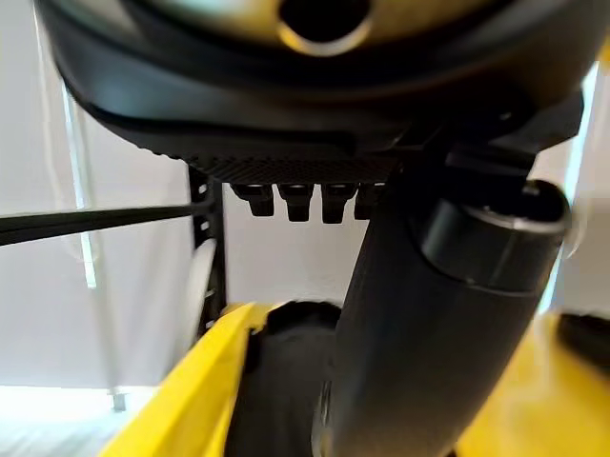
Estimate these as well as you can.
[request] How far does pixel x=538, y=65 lie from the point of view of this shot? Tell me briefly.
[reply] Around 4.7 centimetres.
[request] Distance of pixel x=412, y=360 from camera < 10 centimetres?
[reply] yes
[request] Is the separation between pixel x=483, y=164 and the camera under 12 centimetres?
[reply] yes
[request] How far away does pixel x=588, y=416 sit from the point where this was shot? Tell me briefly.
[reply] Its depth is about 21.4 centimetres.
[request] Between pixel x=304, y=149 and pixel x=412, y=360, how far is it? Tell me briefly.
[reply] Around 5.1 centimetres, point to point.
[request] Can you see whether pixel x=304, y=149 or pixel x=110, y=352 is farther from the camera? Tell me briefly.
[reply] The farther one is pixel x=110, y=352.
[request] What's the distance from my viewpoint to pixel x=113, y=342? Tell me briefly.
[reply] Pixel x=113, y=342 sits about 88.8 centimetres away.
